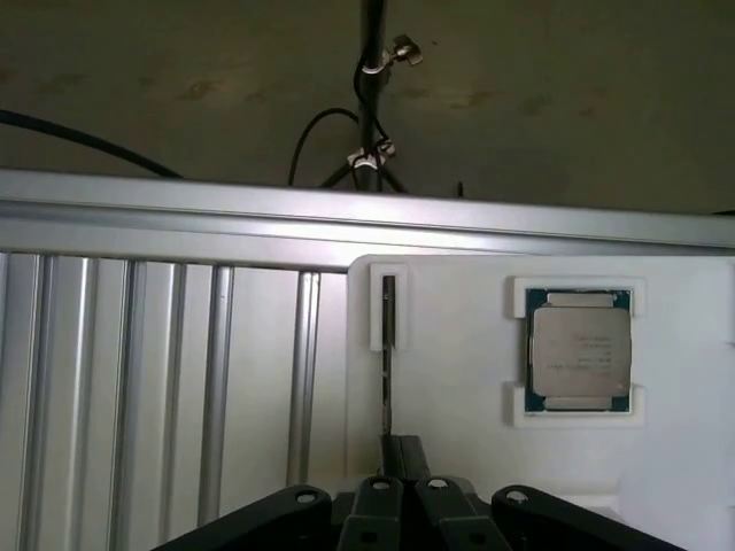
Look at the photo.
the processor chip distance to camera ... 18.9 centimetres
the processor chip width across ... 4.3 centimetres
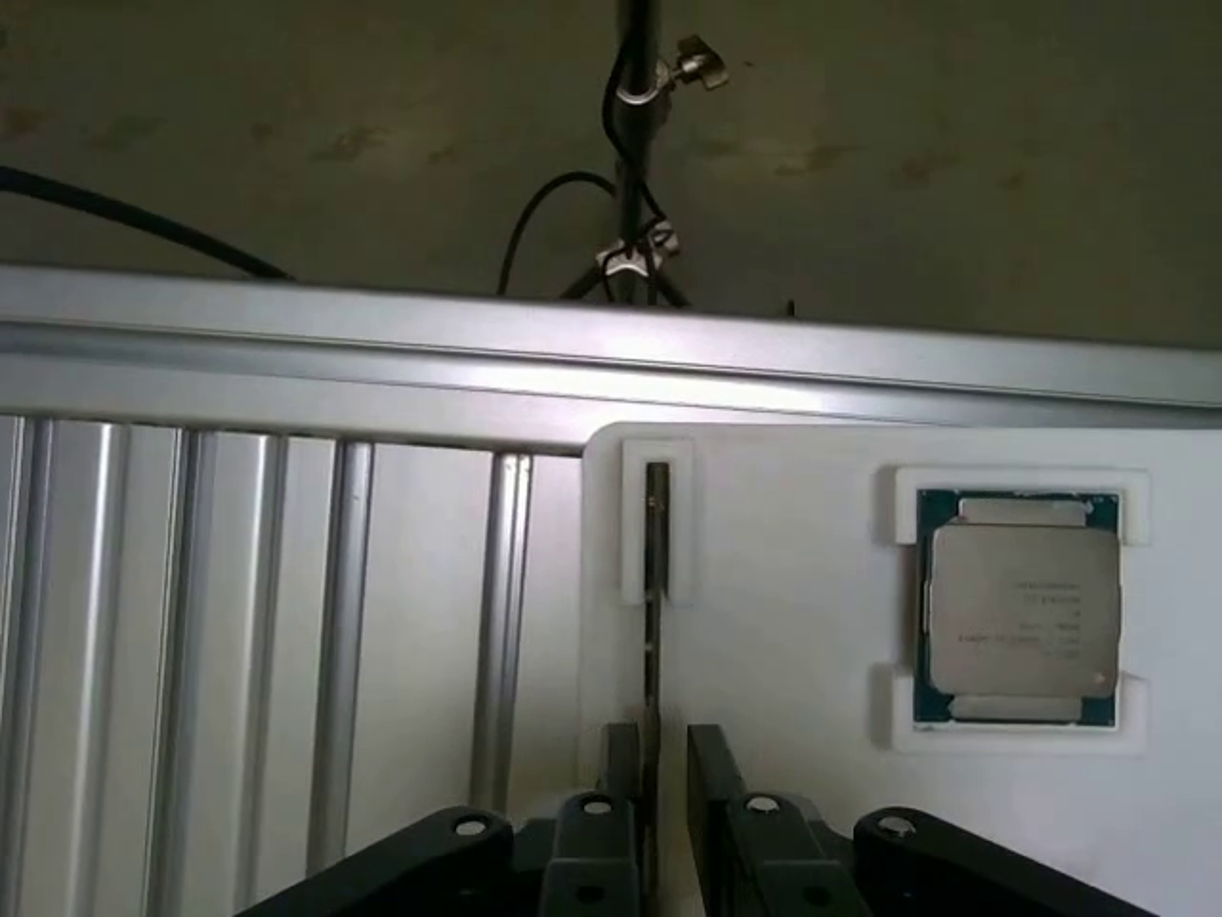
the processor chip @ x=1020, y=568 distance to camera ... 16.5 centimetres
